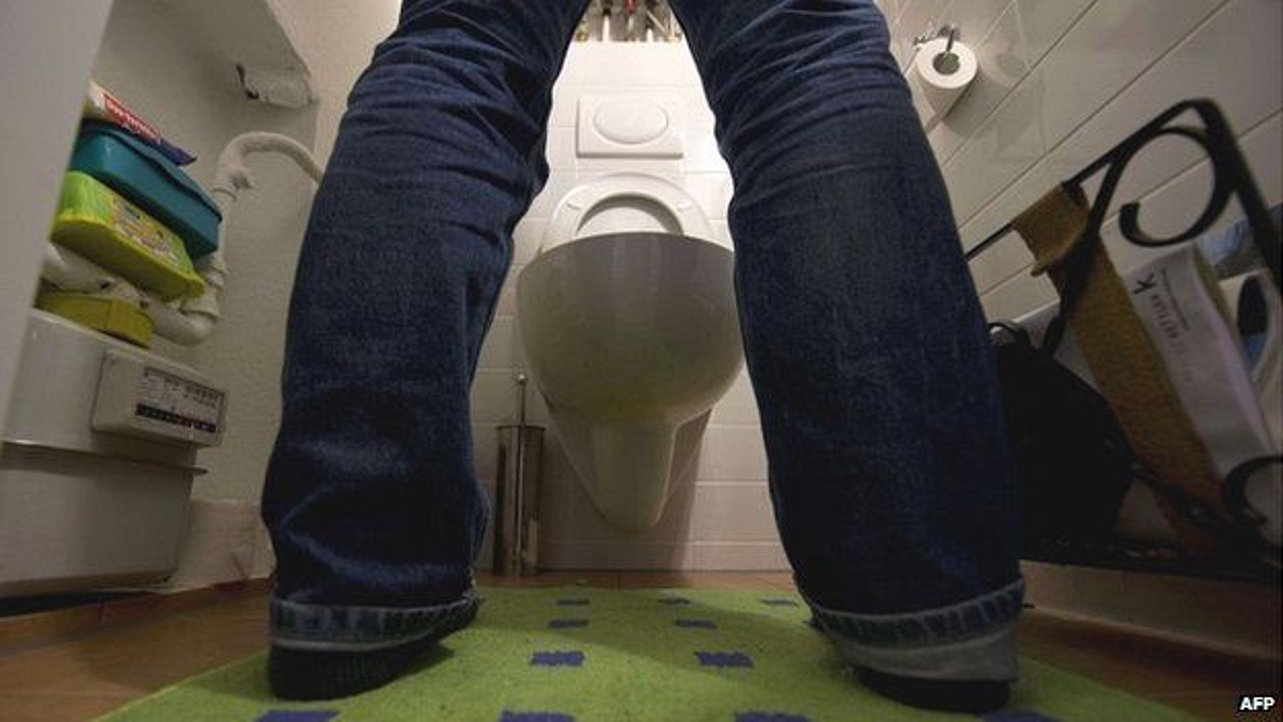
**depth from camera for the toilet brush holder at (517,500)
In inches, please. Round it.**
Somewhere near 54 inches.

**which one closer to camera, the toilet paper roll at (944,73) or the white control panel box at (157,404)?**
the white control panel box

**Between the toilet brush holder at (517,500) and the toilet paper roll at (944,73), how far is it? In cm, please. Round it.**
Estimated: 98 centimeters.

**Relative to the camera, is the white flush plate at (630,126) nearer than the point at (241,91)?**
No.

